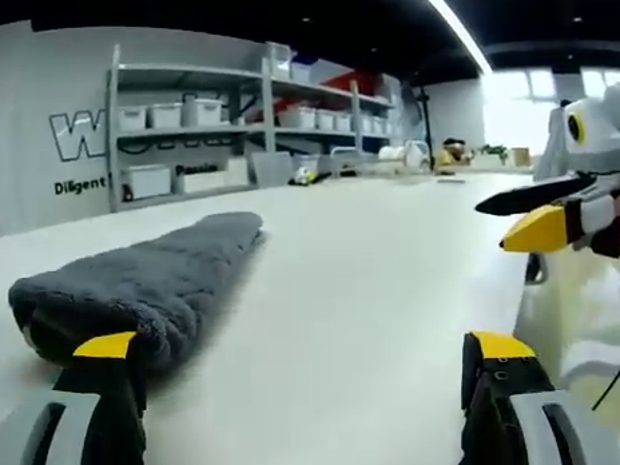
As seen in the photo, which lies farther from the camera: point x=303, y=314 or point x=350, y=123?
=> Point x=350, y=123.
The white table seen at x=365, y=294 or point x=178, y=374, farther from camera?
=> The white table seen at x=365, y=294.
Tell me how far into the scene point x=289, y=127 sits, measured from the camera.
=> 296.3 centimetres.
